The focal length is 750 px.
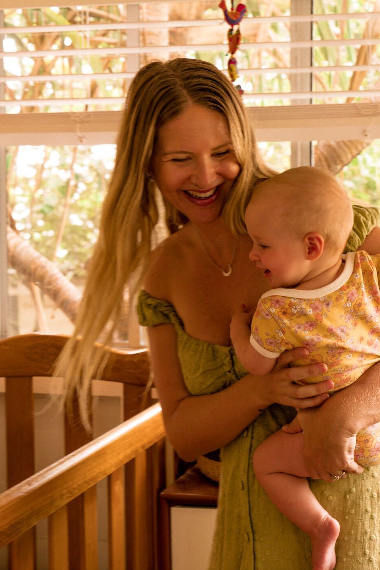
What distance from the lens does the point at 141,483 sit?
193 cm

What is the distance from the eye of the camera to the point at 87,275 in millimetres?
1447

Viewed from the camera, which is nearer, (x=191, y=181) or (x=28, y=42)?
(x=191, y=181)

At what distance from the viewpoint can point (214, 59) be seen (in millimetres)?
2478

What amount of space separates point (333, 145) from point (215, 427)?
4.80 ft

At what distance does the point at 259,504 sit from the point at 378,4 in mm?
1753

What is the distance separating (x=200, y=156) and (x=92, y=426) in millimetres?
1441

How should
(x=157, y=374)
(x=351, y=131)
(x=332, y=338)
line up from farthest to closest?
(x=351, y=131)
(x=157, y=374)
(x=332, y=338)

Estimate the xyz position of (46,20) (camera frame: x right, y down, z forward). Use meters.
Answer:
(-0.50, -0.92, 2.57)

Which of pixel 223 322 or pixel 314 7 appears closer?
pixel 223 322

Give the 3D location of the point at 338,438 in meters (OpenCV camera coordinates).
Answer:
(0.21, 0.22, 1.08)

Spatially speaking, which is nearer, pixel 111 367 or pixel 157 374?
pixel 157 374

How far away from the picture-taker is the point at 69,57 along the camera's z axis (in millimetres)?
2595

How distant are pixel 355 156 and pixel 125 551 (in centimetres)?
147

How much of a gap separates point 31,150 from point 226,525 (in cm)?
177

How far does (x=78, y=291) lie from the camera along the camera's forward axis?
2.71 m

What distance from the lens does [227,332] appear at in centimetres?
129

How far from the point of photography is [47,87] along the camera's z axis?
8.61 ft

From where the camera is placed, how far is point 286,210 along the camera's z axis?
1110 millimetres

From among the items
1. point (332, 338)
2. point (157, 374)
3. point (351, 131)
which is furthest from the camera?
point (351, 131)

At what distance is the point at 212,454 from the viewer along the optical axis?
2.01 m

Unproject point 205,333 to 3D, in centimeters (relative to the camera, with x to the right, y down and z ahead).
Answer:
(3, 8, 130)

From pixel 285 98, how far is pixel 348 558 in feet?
5.11
